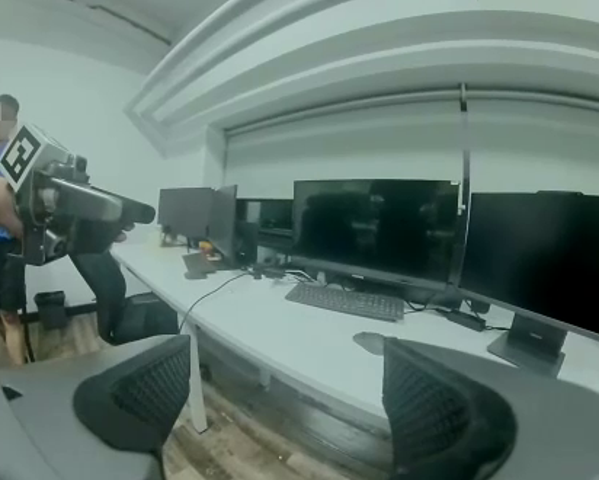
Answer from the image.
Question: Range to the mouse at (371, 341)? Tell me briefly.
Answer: 0.540 m.

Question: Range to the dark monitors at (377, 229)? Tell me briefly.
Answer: 0.764 m.

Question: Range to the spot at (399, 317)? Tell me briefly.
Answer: 0.660 m.

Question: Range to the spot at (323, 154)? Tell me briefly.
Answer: 1.339 m.

